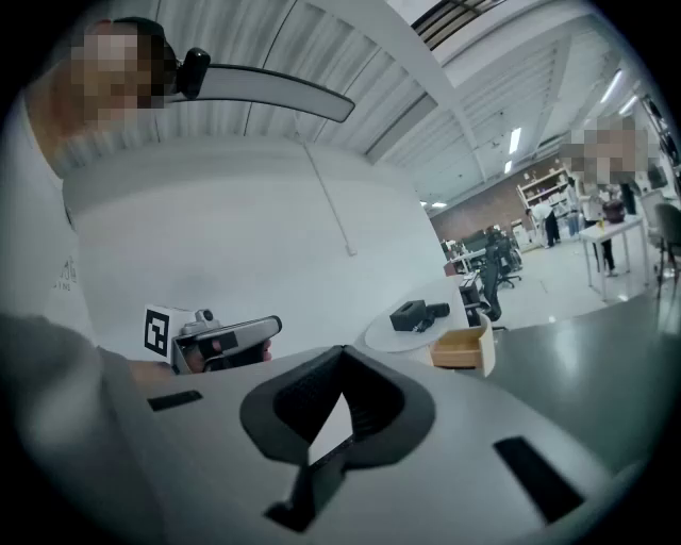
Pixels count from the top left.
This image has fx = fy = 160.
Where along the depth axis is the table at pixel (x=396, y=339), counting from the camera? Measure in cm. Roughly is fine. 76
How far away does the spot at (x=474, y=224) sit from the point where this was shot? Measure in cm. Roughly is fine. 483
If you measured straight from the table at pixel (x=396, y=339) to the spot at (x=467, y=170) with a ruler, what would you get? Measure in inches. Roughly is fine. 200
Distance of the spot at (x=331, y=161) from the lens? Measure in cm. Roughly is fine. 149
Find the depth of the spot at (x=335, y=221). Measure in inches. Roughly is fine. 50
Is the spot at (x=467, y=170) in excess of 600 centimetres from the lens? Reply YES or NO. NO
